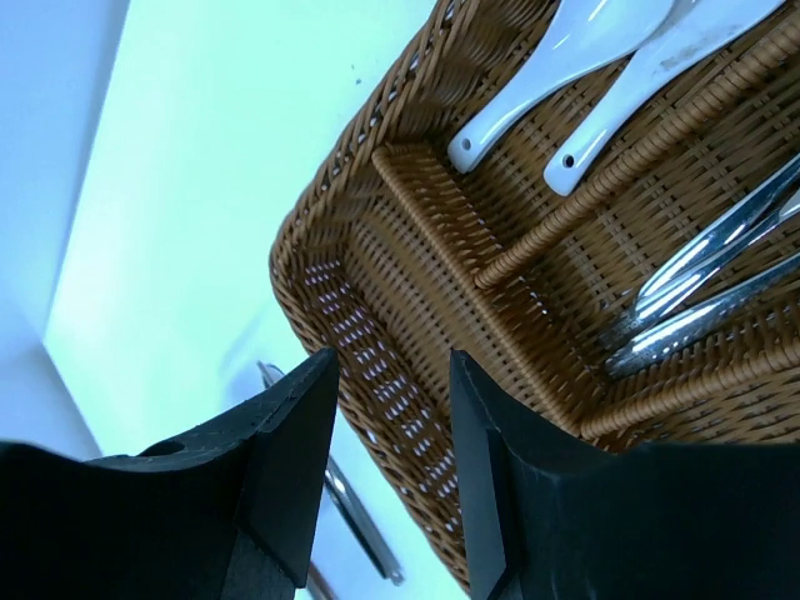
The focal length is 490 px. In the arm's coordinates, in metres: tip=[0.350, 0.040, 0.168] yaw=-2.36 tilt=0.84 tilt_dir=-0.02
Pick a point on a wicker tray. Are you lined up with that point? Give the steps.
Wicker tray: pixel (406, 259)
Going straight down, the gripper lands at: (571, 268)
Offset right in the image ≈ -0.105 m
Offset up in the image ≈ -0.009 m
Image right, in the arm's axes = (cos(yaw), sin(yaw)) = (cos(-2.36), sin(-2.36)) = (-0.710, -0.704)
Image up, in the arm's axes = (-sin(yaw), cos(yaw)) = (0.704, -0.710)
Move = offset right · image right + offset up · image up = -0.105 · (-0.710, -0.704) + (-0.009) · (0.704, -0.710) = (0.068, 0.080) m
Goal = tip + move = (0.350, 0.040) + (0.068, 0.080) = (0.418, 0.120) m
Length of the move = √(0.068² + 0.080²) = 0.105 m
Lined up (within 0.02 m)? 0.105 ≥ 0.02, so no
